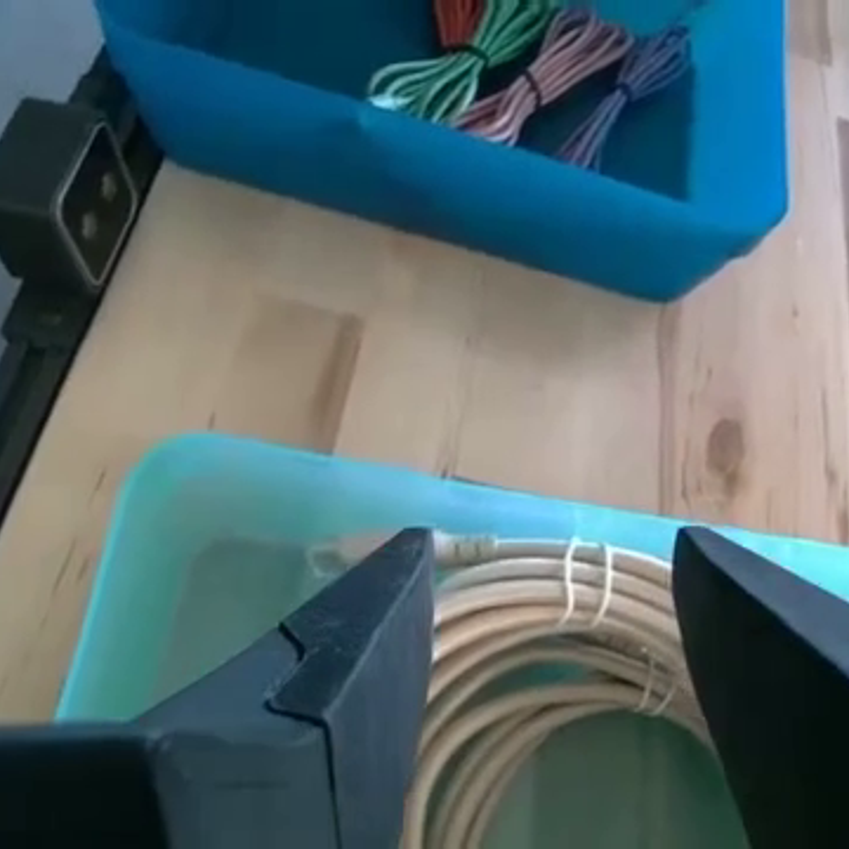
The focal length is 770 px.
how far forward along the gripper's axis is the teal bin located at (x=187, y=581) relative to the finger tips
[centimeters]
11.8 centimeters
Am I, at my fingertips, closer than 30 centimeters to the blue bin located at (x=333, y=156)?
Yes
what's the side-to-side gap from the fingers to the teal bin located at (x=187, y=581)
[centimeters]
Left: 11.1 centimeters
